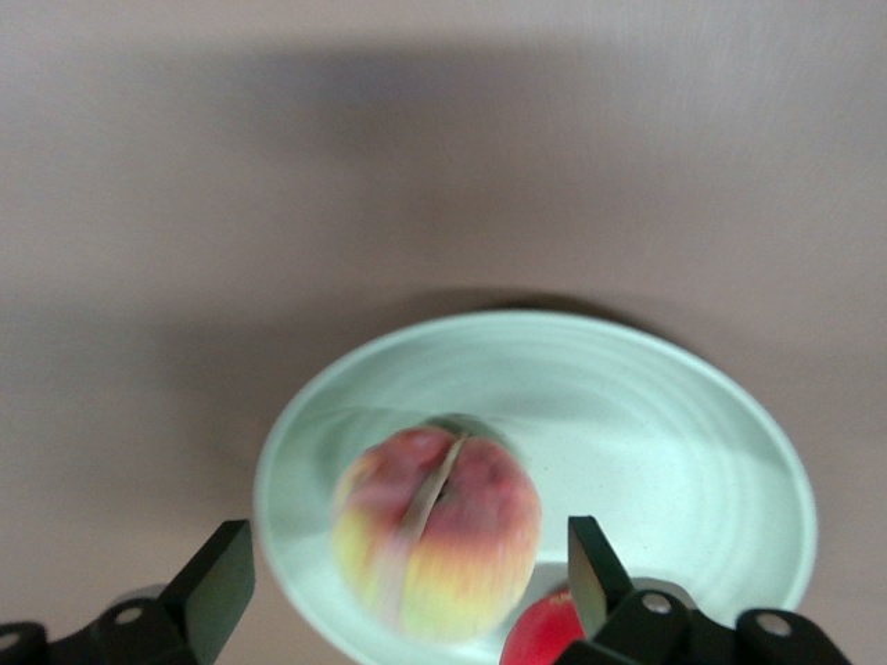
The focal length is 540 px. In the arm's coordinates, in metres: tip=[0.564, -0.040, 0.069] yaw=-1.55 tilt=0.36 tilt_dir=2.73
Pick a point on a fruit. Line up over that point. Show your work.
Fruit: at (435, 509)
Going straight down, the gripper lands at: (429, 464)
Error right in the image: about 0.005 m
Error up in the image: about -0.007 m
Image right, in the arm's axes = (cos(yaw), sin(yaw)) = (cos(-1.55), sin(-1.55)) = (0.021, -1.000)
Image up, in the arm's axes = (-sin(yaw), cos(yaw)) = (1.000, 0.021)
Move = error right * image right + error up * image up = 0.005 * (0.021, -1.000) + (-0.007) * (1.000, 0.021) = (-0.007, -0.005) m
New position = tip + move = (0.564, -0.040) + (-0.007, -0.005) = (0.557, -0.045) m
Distance to move = sqrt((-0.007)^2 + (-0.005)^2) = 0.009 m
Lined up before the move (within 0.02 m)? 0.009 < 0.02, so yes
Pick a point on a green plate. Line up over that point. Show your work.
Green plate: at (629, 432)
Going straight down, the gripper lands at: (429, 464)
Error right in the image: about 0.076 m
Error up in the image: about -0.005 m (as if seen from straight overhead; perspective puts the point's pixel above the landing spot)
Image right, in the arm's axes = (cos(yaw), sin(yaw)) = (cos(-1.55), sin(-1.55)) = (0.021, -1.000)
Image up, in the arm's axes = (-sin(yaw), cos(yaw)) = (1.000, 0.021)
Move = error right * image right + error up * image up = 0.076 * (0.021, -1.000) + (-0.005) * (1.000, 0.021) = (-0.003, -0.076) m
New position = tip + move = (0.564, -0.040) + (-0.003, -0.076) = (0.561, -0.116) m
Distance to move = sqrt((-0.003)^2 + (-0.076)^2) = 0.076 m
Lined up before the move (within 0.02 m)? 0.076 >= 0.02, so no
